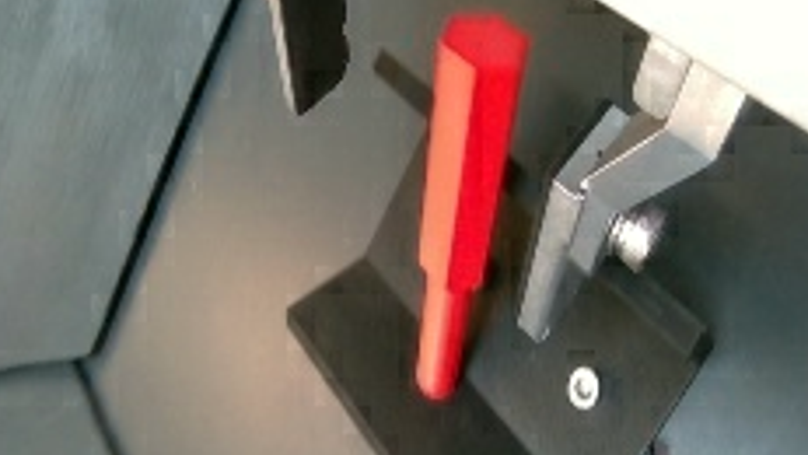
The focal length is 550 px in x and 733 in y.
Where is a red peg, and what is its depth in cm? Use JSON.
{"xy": [480, 57], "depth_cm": 12.7}
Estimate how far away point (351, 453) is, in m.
0.239
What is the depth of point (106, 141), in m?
0.316
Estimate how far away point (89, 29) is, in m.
0.301
